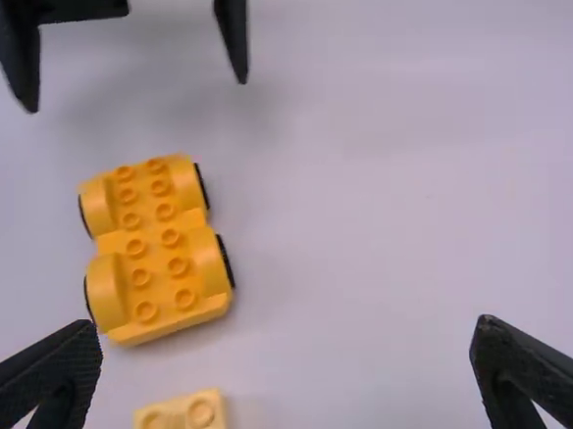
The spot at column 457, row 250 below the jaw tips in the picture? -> no
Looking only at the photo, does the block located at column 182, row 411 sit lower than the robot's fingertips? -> yes
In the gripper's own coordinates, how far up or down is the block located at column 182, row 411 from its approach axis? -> 0.055 metres down
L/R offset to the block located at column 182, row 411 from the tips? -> 0.036 metres left
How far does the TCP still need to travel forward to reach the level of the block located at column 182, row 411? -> 0.019 metres
